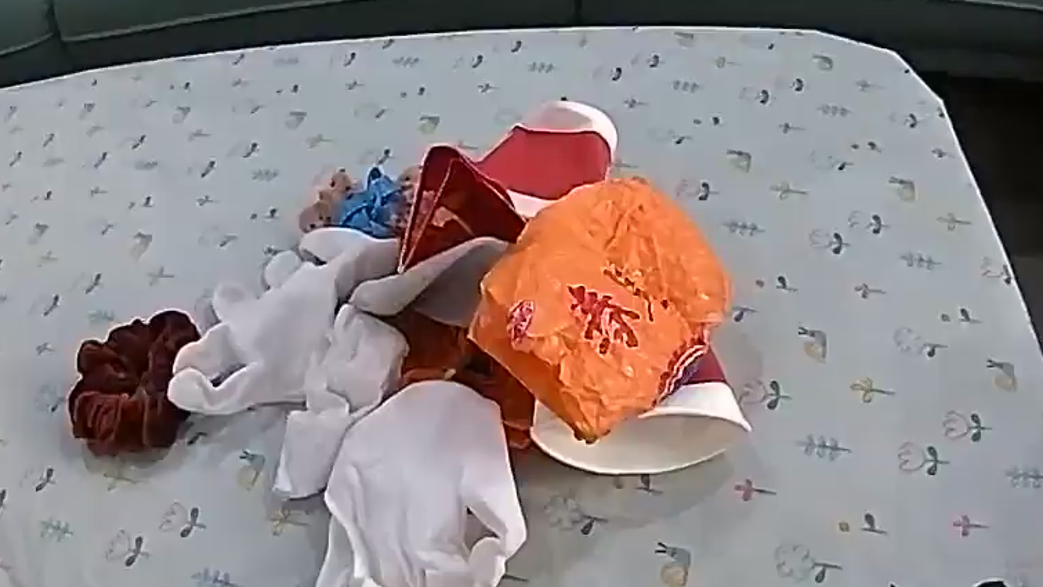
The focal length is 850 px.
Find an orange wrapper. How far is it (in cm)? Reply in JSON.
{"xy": [605, 300], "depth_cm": 32.8}
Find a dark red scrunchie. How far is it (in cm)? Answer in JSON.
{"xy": [122, 412], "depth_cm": 35.7}
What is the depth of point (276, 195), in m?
0.487
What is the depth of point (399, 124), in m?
0.523
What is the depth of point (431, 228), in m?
0.341
